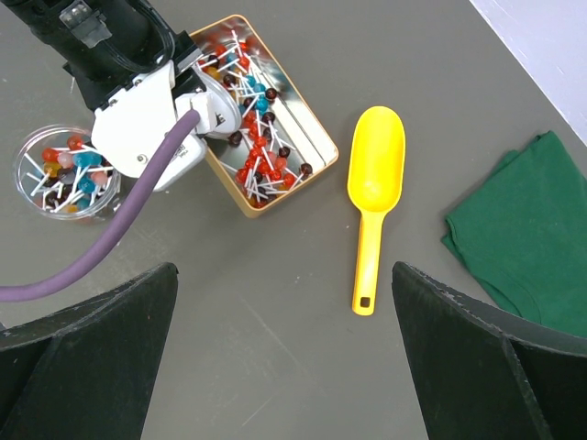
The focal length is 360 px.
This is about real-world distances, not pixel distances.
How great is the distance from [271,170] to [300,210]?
5.5 cm

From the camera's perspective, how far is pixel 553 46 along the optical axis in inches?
19.01

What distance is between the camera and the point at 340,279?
0.412 metres

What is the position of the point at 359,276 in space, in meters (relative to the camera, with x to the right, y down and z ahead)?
(0.072, 0.058, 0.393)

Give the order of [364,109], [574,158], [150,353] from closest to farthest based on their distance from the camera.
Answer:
[150,353] → [364,109] → [574,158]

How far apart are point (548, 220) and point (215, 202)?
1.389ft

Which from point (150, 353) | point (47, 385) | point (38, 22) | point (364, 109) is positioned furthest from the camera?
point (364, 109)

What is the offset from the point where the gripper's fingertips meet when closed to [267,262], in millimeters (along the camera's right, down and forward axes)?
(-25, 23, 247)

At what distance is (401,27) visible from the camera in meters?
0.485

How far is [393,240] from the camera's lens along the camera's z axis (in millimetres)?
434

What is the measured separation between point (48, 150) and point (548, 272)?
0.575 m

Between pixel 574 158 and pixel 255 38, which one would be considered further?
pixel 574 158

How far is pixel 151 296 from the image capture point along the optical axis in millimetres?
121

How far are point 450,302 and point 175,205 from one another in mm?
331

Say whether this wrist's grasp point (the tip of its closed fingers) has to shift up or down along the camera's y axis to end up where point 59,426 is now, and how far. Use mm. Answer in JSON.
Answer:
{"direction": "down", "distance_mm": 22}

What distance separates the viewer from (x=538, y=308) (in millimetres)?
443

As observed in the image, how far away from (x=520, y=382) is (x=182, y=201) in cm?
36.0

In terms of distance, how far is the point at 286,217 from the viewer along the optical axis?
40.9 cm

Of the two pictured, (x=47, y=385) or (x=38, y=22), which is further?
(x=38, y=22)

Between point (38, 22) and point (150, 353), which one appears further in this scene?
point (38, 22)

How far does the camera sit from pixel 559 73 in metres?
0.498

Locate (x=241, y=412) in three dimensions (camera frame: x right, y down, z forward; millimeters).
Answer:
(-53, 195, 367)

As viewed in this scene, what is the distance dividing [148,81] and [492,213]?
417 mm

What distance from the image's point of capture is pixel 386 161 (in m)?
0.396

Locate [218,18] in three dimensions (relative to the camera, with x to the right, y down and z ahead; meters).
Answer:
(-0.089, -0.244, 0.426)

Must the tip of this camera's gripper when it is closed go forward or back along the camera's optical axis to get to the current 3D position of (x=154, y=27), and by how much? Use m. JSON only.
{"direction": "forward", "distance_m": 0.083}

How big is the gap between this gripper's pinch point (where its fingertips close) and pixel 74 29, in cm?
18.0
